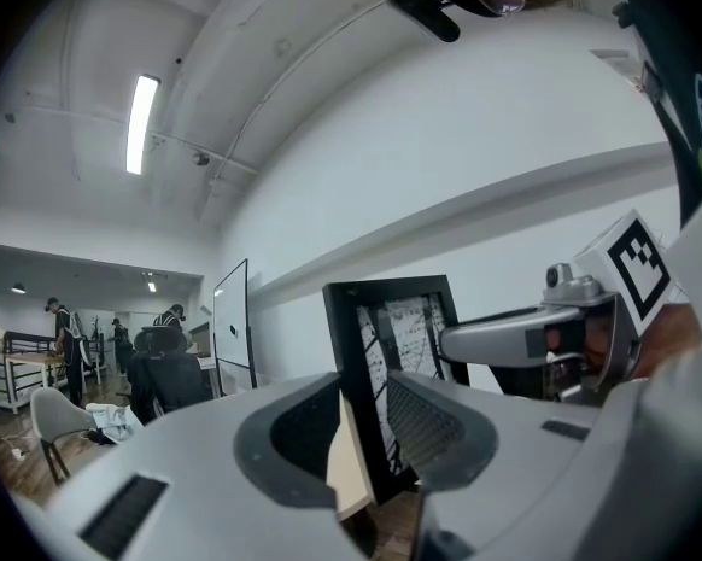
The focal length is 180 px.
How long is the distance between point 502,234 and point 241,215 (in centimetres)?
278.1

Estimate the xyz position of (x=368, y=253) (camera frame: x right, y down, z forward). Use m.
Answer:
(0.099, -0.152, 1.022)

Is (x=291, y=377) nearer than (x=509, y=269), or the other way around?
(x=509, y=269)

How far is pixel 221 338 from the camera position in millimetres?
1852

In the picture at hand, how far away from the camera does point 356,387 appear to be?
0.347 ft

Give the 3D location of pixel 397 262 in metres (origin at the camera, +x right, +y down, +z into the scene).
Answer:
(0.235, -0.093, 0.901)

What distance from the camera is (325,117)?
4.334 feet

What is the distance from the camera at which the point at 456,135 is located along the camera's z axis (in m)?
0.620

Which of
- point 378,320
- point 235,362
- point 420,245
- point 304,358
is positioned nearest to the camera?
point 378,320

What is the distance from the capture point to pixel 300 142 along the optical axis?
150.0 centimetres

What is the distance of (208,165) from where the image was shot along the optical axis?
1.931 m

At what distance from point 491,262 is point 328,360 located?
1070 mm

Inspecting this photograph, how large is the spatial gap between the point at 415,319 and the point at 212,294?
3789mm

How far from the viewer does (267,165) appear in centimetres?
196.4

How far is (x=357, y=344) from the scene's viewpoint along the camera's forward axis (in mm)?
113

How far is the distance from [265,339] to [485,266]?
6.230 ft

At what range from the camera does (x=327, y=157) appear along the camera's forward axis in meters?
1.176

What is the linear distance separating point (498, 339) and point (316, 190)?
4.350ft

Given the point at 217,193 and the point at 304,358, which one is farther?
the point at 217,193

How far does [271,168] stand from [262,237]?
0.887 meters

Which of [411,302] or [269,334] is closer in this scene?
[411,302]

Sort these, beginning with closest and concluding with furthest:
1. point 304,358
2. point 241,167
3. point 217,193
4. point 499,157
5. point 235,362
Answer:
1. point 499,157
2. point 304,358
3. point 235,362
4. point 241,167
5. point 217,193

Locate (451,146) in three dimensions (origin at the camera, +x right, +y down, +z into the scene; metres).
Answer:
(0.437, -0.598, 0.632)
